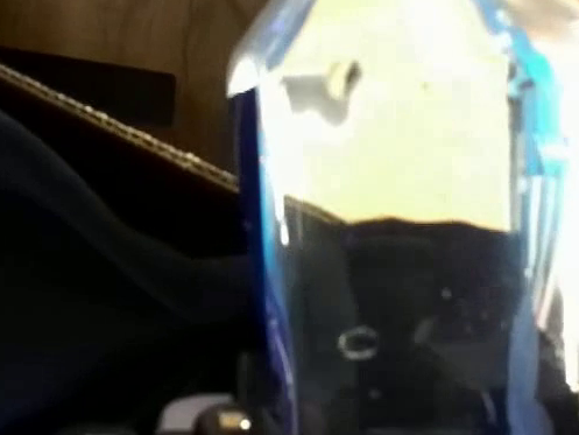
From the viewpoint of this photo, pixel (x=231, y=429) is 0.121 m away.
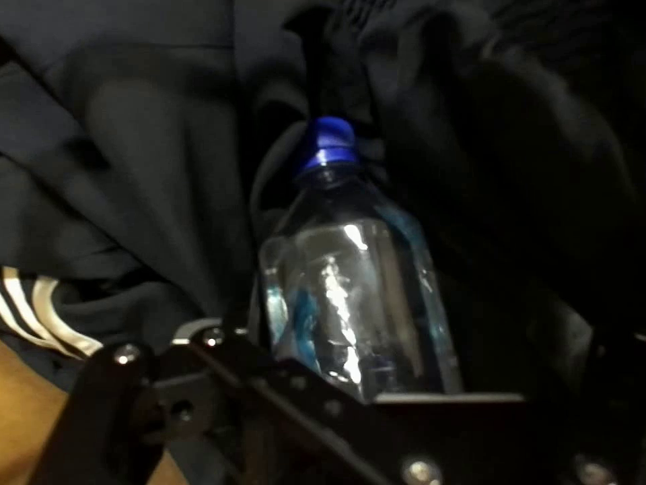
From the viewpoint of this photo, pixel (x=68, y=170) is 0.166 m away.
